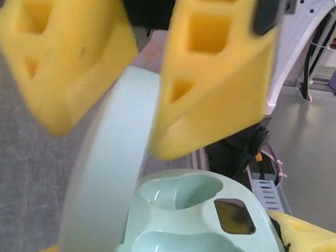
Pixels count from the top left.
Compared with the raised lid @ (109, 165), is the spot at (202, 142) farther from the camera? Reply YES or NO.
YES
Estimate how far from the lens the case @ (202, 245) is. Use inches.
About 3.0 inches.
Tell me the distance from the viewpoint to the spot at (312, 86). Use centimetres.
The depth is 81.2 centimetres.
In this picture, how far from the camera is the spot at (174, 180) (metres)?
Estimated at 0.100 metres.
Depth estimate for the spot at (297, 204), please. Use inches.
The camera is 20.8 inches from the spot at (297, 204).
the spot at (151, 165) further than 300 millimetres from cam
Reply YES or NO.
YES
